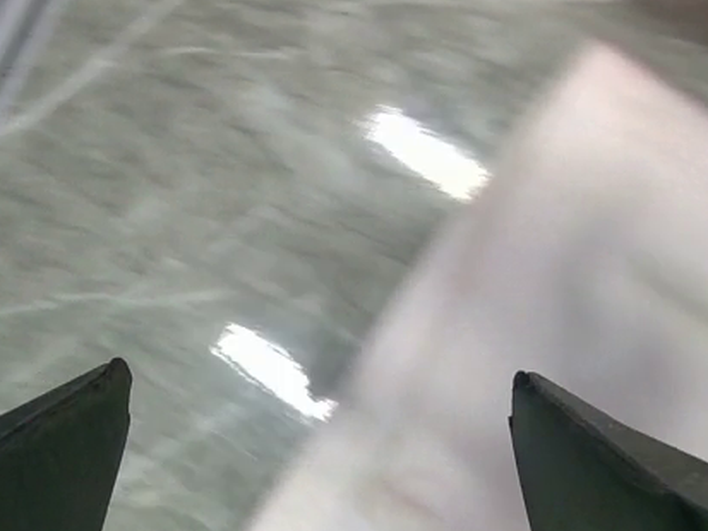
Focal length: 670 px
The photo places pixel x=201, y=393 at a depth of 0.230m.
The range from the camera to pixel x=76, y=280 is 0.237m.
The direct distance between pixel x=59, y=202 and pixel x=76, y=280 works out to 0.028m.
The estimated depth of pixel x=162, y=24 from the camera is 0.226m.
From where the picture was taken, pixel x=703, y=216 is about 0.198m away.
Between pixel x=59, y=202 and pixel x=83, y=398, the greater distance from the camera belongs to pixel x=59, y=202.
